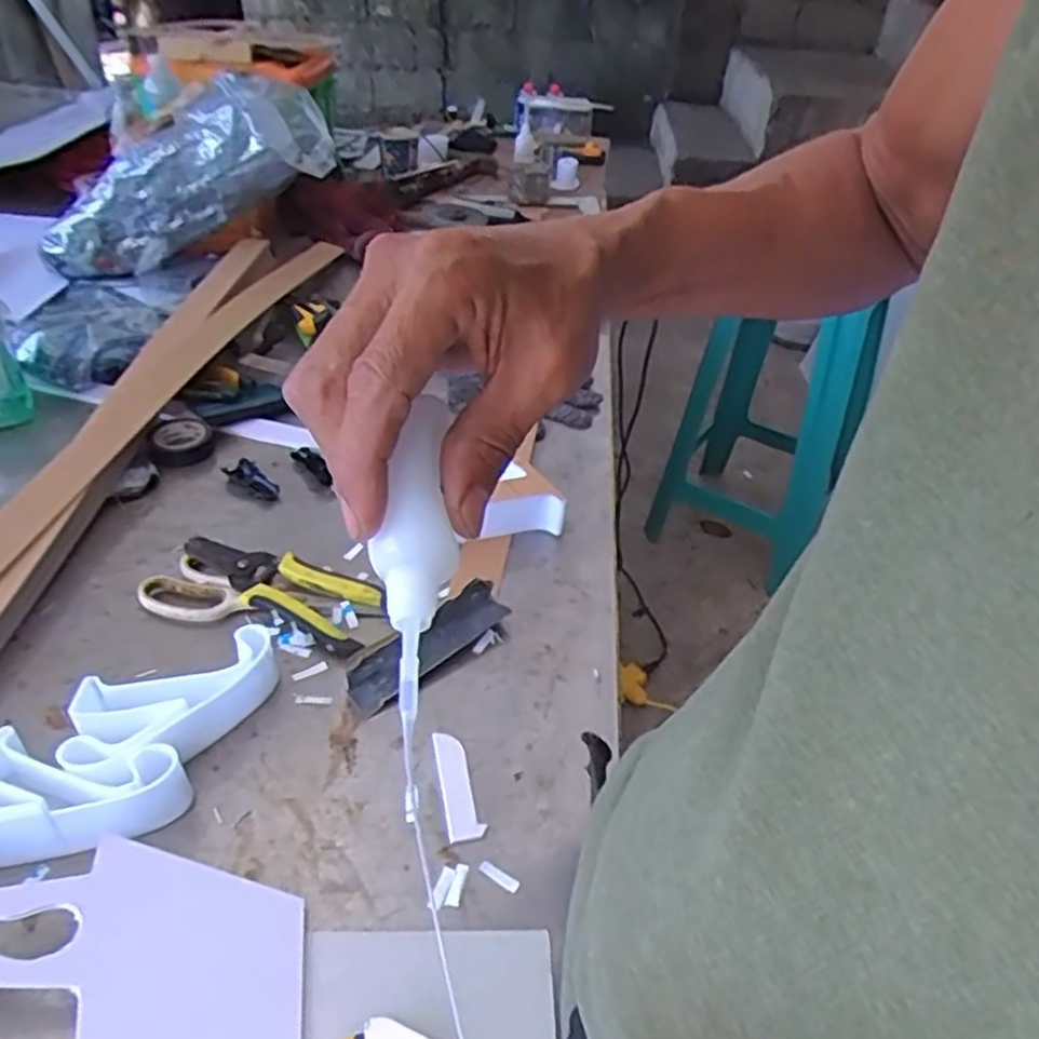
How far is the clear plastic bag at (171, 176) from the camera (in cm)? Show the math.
Edges: (41, 253), (316, 104)
Real size ≈ 41.0 cm
Apparent size = √((316 - 41)² + (253 - 104)²) = 313 px
Focal length ≈ 780 px
Distance from the camera = focal length · real size / apparent size = 780 · 41.0 / 313 = 102.2 cm
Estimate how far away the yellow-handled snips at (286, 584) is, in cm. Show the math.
Edges: (186, 541), (363, 647)
Real size ≈ 16.1 cm
Apparent size = √((363 - 186)² + (647 - 541)²) = 206 px
Distance from the camera = focal length · real size / apparent size = 780 · 16.1 / 206 = 61.0 cm
